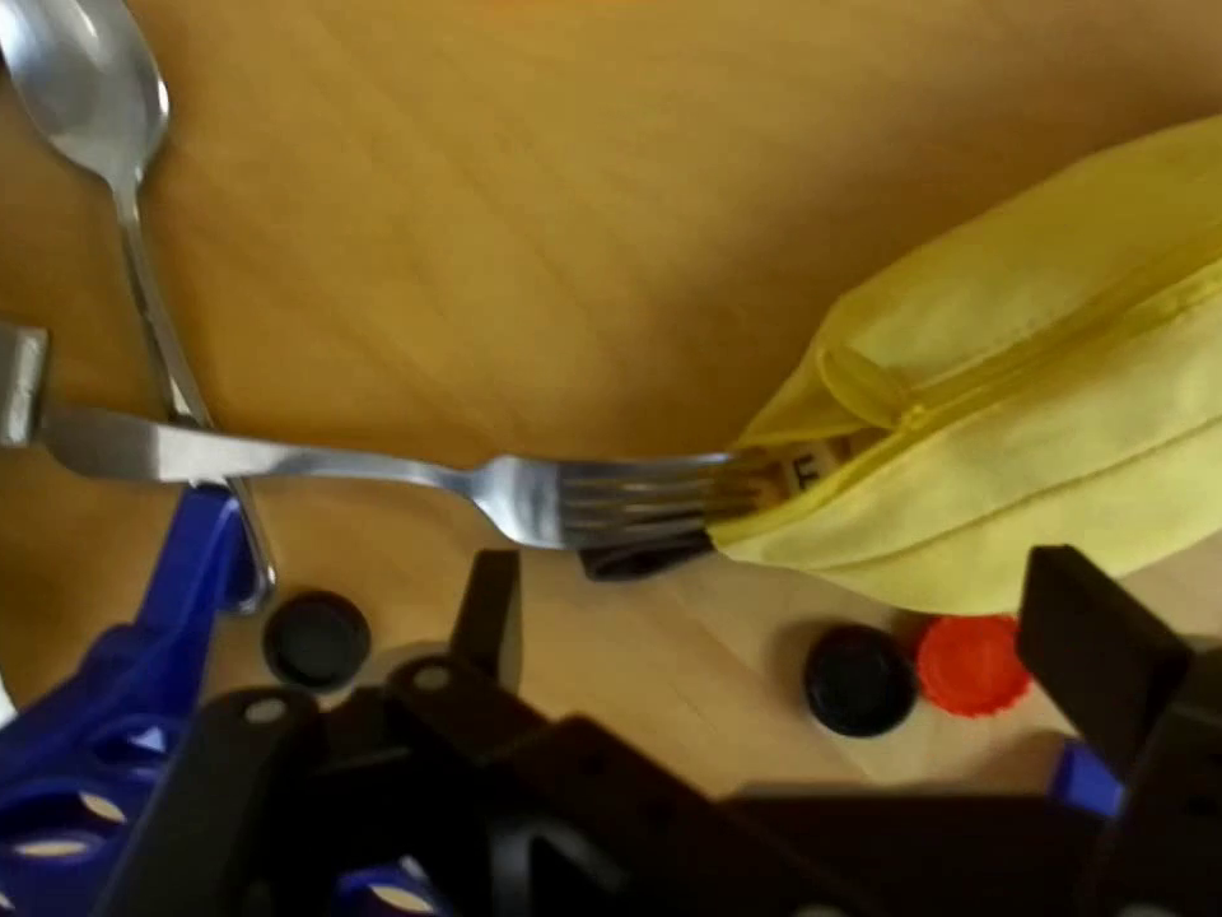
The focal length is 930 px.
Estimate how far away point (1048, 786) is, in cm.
26.5
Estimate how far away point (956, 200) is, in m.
0.24
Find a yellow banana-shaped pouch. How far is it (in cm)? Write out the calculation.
Location: (1054, 382)
Edges: (1003, 204), (1184, 546)
Span in the image = √((1184 - 1003)² + (546 - 204)²) = 387 px
Physical span ≈ 9.1 cm
Depth = focal length · physical span / span in the image = 930 · 9.1 / 387 = 21.9 cm
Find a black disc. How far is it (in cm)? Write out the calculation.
Location: (858, 682)
Edges: (803, 680), (917, 680)
Span in the image = 917 - 803 = 114 px
Physical span ≈ 3.1 cm
Depth = focal length · physical span / span in the image = 930 · 3.1 / 114 = 25.3 cm
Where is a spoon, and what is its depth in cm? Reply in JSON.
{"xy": [85, 91], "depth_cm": 26.1}
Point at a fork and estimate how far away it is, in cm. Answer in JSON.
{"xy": [532, 499], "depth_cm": 25.4}
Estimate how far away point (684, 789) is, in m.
0.09
